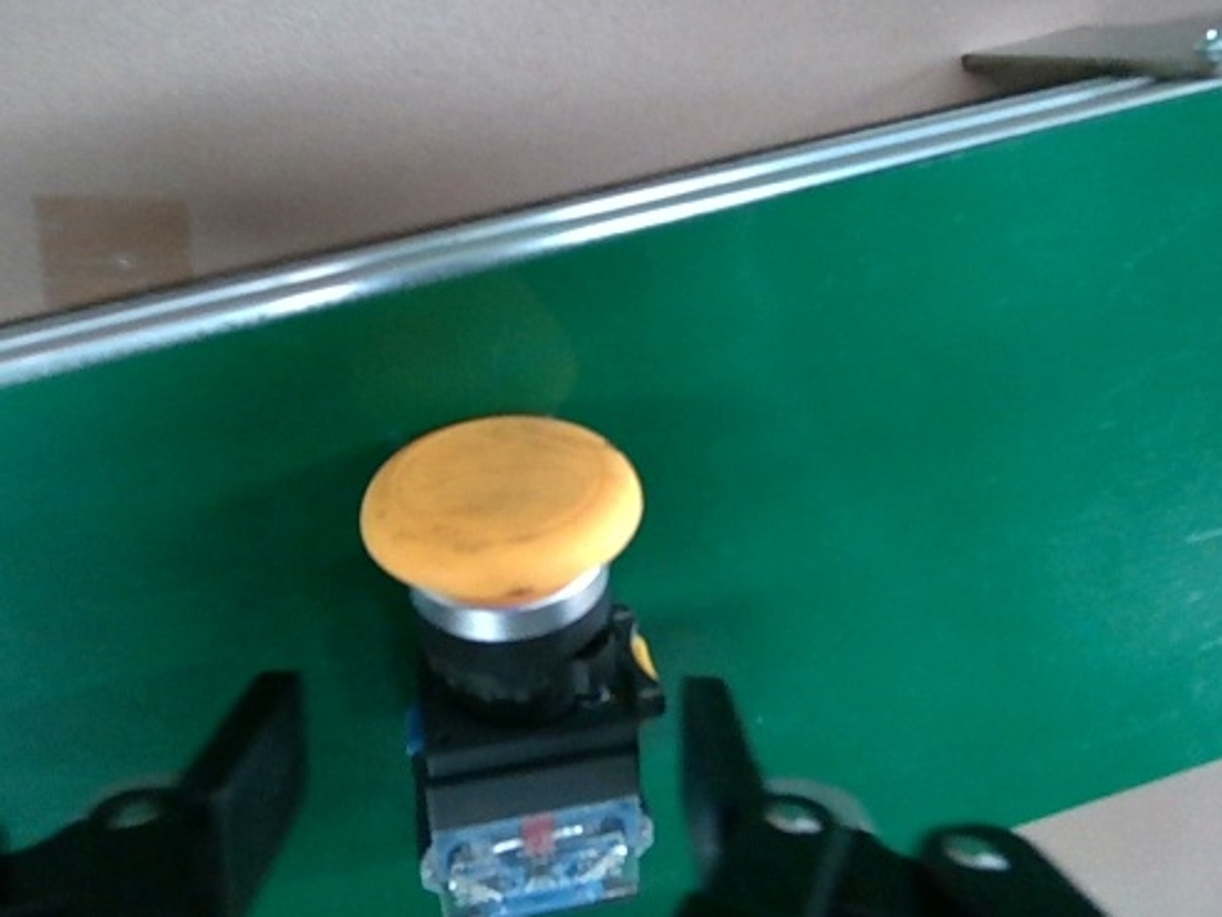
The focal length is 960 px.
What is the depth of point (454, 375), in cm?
14.3
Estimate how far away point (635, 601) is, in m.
0.163
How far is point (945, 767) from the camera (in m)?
0.191
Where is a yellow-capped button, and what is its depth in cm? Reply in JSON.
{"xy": [496, 509], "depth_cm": 13.5}
